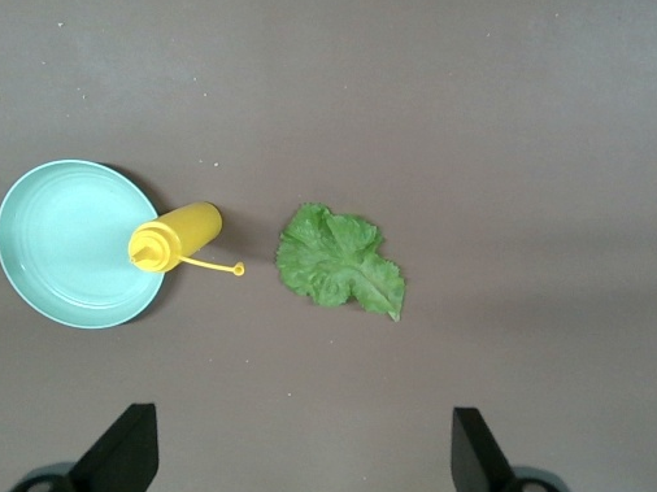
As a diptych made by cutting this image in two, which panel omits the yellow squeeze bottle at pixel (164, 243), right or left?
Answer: Right
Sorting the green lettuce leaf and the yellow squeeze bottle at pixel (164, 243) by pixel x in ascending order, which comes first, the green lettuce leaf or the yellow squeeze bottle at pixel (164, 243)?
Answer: The yellow squeeze bottle
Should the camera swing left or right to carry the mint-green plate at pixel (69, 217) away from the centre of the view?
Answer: Right
